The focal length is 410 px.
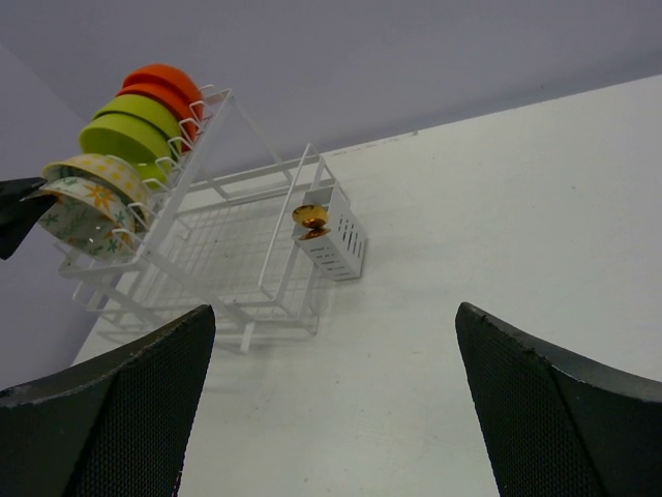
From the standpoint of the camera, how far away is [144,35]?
0.709 meters

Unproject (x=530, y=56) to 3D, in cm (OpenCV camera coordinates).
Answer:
(29.6, -30.8, 62.5)

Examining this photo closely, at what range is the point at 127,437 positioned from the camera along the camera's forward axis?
0.087 m

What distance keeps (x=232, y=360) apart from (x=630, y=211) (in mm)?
569

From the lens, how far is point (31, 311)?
77.7 centimetres

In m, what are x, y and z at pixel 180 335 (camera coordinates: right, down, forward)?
(-0.046, 0.023, 0.116)

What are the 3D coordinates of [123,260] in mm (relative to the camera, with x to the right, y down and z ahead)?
(-264, 7, 494)

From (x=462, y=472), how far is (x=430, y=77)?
58.8 cm

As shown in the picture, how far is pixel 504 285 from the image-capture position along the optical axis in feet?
1.625

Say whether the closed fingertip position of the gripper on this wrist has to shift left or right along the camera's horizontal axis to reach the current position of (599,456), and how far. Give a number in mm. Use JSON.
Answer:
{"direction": "right", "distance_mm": 46}

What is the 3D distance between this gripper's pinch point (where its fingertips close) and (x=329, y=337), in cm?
42.6

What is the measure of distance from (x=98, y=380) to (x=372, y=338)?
469 millimetres

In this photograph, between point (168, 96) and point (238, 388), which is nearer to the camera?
point (168, 96)

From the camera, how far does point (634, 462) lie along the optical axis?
0.203 feet

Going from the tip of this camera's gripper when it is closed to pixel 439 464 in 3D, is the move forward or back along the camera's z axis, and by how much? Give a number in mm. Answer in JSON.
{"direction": "forward", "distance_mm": 263}

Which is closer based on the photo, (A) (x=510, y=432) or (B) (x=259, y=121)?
(A) (x=510, y=432)

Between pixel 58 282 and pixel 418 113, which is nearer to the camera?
pixel 418 113

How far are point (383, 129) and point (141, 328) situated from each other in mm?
597

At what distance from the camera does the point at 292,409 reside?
0.523 metres

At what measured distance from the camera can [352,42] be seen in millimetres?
657

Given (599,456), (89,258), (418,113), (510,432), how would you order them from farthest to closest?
(418,113)
(89,258)
(510,432)
(599,456)

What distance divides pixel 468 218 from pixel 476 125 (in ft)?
0.662

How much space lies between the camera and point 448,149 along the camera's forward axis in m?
0.678

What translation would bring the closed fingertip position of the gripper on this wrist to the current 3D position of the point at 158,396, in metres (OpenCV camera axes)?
(-0.044, 0.018, -0.047)

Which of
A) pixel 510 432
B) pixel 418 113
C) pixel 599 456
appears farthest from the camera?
pixel 418 113

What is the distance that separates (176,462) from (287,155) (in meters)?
0.829

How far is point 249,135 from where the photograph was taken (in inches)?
34.22
